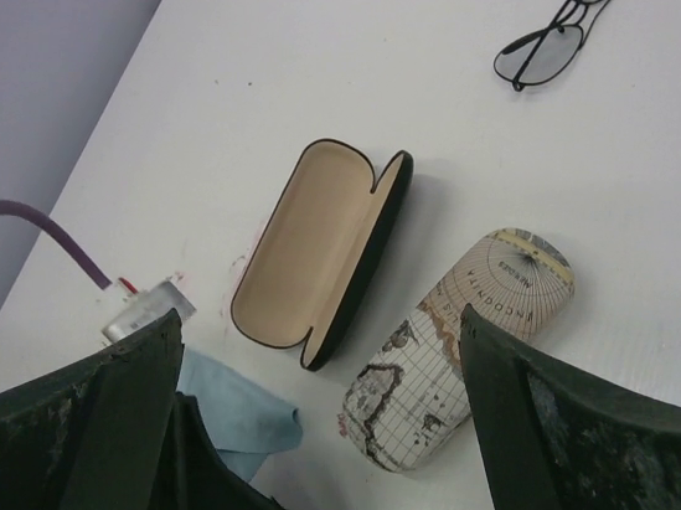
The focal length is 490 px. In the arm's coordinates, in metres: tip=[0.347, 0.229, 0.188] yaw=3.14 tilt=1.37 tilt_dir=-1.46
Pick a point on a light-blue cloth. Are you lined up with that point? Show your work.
Light-blue cloth: pixel (249, 422)
Spot straight below the gripper: (460, 402)
Offset right in the picture ~ -0.169 m
Offset up in the picture ~ 0.010 m (measured parallel to the ground, though from here the point appears below the landing spot)
Picture right, in the arm's axes = (cos(yaw), sin(yaw)) = (cos(3.14), sin(3.14)) = (-1.000, 0.002)
Picture up, in the arm's axes = (-sin(yaw), cos(yaw)) = (-0.002, -1.000)
Move = offset right * picture right + offset up * picture up = -0.169 * (-1.000, 0.002) + 0.010 * (-0.002, -1.000) = (0.169, -0.010) m
Goal = tip + move = (0.347, 0.229) + (0.169, -0.010) = (0.516, 0.219) m
Length of the move = sqrt(0.169**2 + (-0.010)**2) = 0.169 m
Lined up (within 0.02 m)? 0.169 >= 0.02, so no
